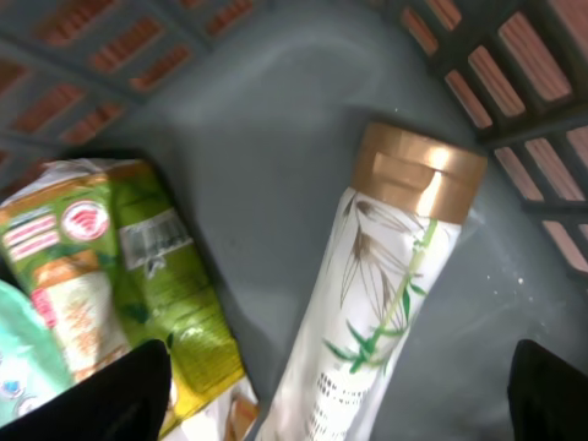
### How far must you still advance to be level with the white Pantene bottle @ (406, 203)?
5.3 cm.

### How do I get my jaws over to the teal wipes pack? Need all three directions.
Left: 14.7 cm; down: 6.4 cm; forward: 5.8 cm.

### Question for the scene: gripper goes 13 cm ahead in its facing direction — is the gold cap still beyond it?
No.

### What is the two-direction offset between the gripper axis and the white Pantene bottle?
Right: 2.6 cm; up: 1.8 cm.

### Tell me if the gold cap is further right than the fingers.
Yes.

